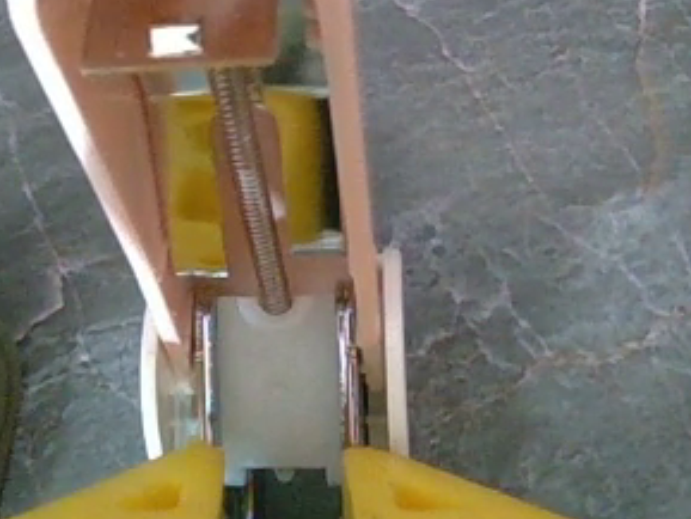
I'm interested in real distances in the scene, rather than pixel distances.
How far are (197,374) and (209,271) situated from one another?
12mm

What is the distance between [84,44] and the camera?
0.061m

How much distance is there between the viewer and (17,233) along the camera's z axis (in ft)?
0.413

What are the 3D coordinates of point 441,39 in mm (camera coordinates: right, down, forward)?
(12, -29, 121)

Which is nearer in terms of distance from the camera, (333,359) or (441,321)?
(333,359)

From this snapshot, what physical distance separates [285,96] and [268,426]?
0.041 m

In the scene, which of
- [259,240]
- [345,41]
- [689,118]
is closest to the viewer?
[345,41]

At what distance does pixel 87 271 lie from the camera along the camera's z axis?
0.125 metres

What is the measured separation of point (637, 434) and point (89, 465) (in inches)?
2.70

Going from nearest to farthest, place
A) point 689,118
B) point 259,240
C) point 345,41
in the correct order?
point 345,41 → point 259,240 → point 689,118

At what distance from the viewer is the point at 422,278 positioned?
120mm

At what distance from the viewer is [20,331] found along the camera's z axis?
12.5 centimetres

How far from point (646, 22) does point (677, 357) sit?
0.042m

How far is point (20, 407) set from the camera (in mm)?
124

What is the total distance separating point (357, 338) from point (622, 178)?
0.141 ft

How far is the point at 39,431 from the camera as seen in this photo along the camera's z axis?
0.124m

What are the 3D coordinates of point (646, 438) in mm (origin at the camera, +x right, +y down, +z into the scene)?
(36, 21, 116)

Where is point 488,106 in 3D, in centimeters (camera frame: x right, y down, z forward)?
(1.8, -2.0, 12.0)

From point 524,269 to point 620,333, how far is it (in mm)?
14

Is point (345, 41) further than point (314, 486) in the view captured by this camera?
No

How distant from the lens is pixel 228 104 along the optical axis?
0.232 feet

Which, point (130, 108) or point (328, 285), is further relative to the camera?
point (328, 285)

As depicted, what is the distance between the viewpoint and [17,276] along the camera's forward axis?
125 millimetres
